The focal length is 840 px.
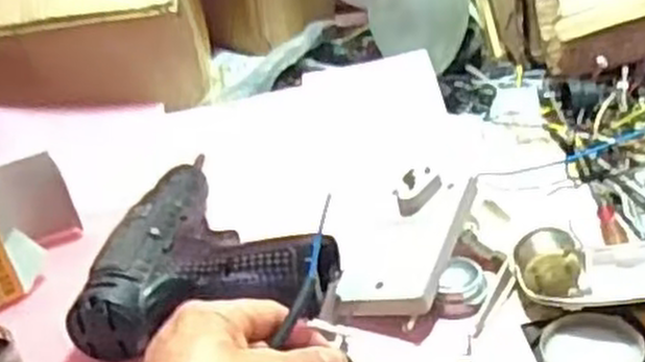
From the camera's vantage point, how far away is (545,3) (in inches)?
26.92

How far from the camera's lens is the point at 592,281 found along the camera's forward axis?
48.4 centimetres

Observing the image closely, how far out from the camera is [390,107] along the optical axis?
0.68 metres

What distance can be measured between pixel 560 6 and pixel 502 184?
0.17 metres

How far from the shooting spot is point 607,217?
53.3 cm

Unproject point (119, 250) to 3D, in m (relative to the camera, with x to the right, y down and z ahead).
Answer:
(-0.121, 0.043, 0.519)

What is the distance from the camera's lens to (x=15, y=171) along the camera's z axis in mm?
600

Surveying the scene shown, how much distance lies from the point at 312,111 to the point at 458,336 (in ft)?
0.92

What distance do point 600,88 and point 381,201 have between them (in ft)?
0.70

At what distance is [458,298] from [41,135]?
0.38m

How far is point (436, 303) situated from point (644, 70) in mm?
332

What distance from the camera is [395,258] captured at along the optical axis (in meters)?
0.51

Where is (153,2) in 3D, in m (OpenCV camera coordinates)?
(-0.131, -0.140, 0.693)

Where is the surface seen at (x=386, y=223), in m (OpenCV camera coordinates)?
(0.042, 0.028, 0.536)

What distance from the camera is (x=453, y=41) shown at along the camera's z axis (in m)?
0.75

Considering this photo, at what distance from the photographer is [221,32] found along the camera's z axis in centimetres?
82.8

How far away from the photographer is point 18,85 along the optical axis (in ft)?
2.40
